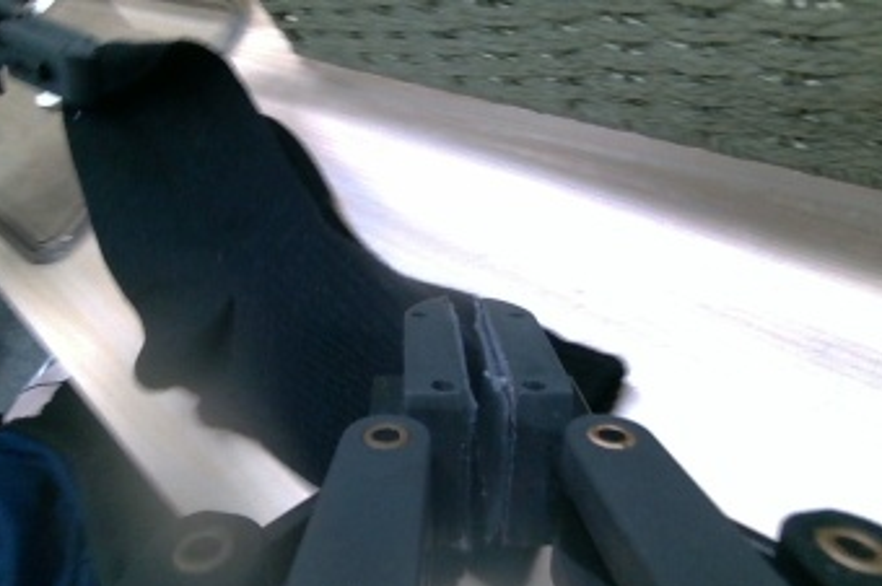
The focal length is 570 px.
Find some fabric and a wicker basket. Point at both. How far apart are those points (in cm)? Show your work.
Fabric: at (268, 302), depth ~ 21.2 cm
Wicker basket: at (805, 84), depth ~ 13.7 cm
Gap in the image plane ~ 16.0 cm
Depth gap = 21.2 - 13.7 = 7.5 cm
Distance = sqrt(gap in the image plane**2 + depth gap**2) = sqrt(16.0**2 + 7.5**2) = 17.7 cm
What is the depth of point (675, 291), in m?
0.16
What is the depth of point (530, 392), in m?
0.08
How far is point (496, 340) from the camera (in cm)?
9.4
